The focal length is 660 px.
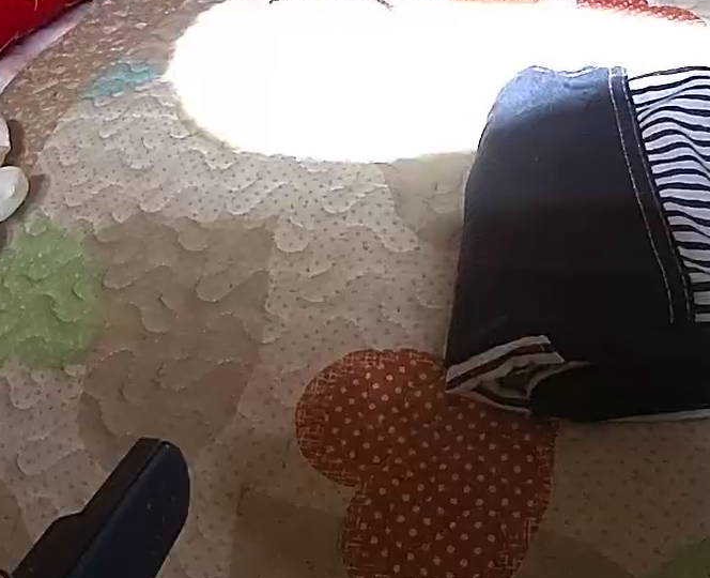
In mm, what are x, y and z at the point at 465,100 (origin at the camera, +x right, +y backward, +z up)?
(56, -325, 97)

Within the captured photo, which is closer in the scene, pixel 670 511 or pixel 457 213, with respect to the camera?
pixel 670 511

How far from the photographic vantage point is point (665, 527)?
16.9 centimetres

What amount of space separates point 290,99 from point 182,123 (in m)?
0.060

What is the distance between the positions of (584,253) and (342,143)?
156 mm

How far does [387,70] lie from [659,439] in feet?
0.820

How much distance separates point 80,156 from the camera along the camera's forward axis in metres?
0.326

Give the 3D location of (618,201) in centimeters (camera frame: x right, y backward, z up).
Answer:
(8.4, -19.8, 2.8)

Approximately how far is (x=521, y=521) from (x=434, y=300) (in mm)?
91

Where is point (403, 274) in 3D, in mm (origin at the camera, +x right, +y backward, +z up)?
(19, -253, 6)

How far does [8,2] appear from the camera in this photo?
0.418 meters

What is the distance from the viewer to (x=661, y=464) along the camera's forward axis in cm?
18.4

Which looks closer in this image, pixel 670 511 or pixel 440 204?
pixel 670 511

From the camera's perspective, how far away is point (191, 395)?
22.9 centimetres

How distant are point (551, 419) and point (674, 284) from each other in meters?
0.060

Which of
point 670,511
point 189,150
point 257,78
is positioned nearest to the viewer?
point 670,511

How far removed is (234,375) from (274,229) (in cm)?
7.3

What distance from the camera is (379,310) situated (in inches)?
9.55

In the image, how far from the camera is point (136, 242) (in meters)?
0.285

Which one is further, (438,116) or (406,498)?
(438,116)

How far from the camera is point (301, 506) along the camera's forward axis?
7.62 inches

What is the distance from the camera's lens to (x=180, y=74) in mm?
372

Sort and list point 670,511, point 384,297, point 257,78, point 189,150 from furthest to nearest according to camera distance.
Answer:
point 257,78 > point 189,150 > point 384,297 > point 670,511
